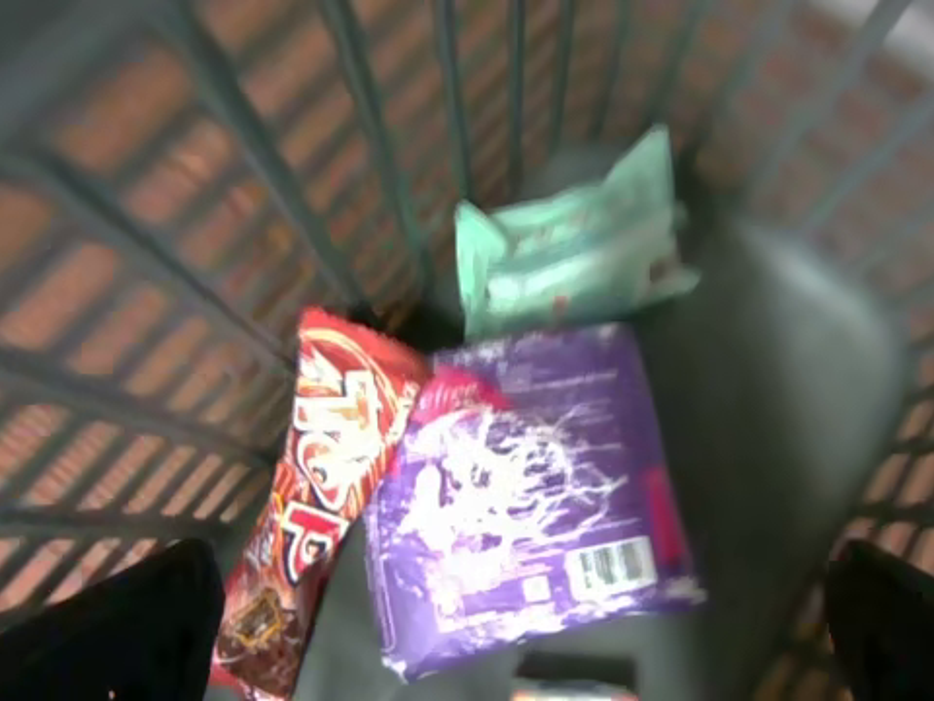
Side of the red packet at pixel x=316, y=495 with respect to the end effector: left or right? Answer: left
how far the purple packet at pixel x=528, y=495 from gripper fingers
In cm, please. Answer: 15.5 centimetres
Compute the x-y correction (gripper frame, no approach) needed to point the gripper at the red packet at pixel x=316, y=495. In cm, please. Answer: 8.3 centimetres left, then 9.3 centimetres down
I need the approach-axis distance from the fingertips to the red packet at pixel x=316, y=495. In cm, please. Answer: 13.4 centimetres
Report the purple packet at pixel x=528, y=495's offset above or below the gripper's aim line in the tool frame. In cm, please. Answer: 8.8 centimetres down
